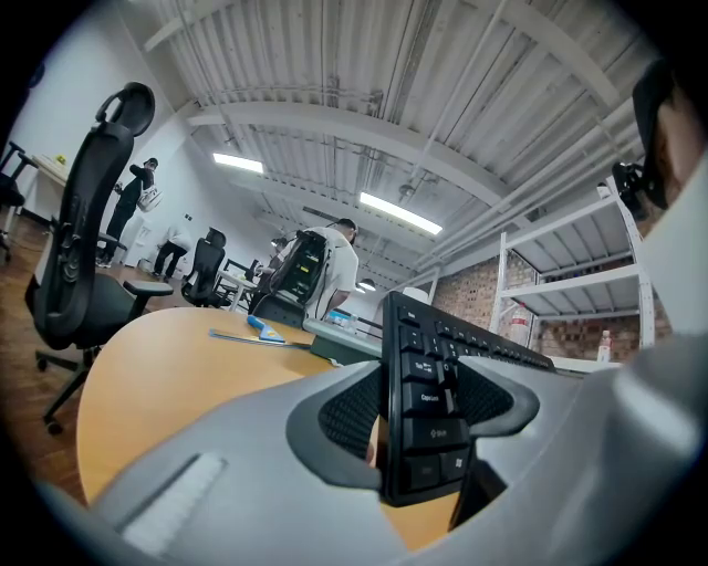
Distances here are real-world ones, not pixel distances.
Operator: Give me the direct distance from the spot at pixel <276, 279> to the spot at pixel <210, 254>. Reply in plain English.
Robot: The straight-line distance between the spot at pixel <276, 279> and the spot at pixel <210, 254> is 135.7 cm.
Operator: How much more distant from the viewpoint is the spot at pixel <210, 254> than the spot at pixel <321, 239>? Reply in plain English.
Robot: The distance from the camera to the spot at pixel <210, 254> exceeds that to the spot at pixel <321, 239> by 49.1 cm.
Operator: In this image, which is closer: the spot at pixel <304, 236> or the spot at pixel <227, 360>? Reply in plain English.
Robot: Between the spot at pixel <304, 236> and the spot at pixel <227, 360>, the one closer to the camera is the spot at pixel <227, 360>.
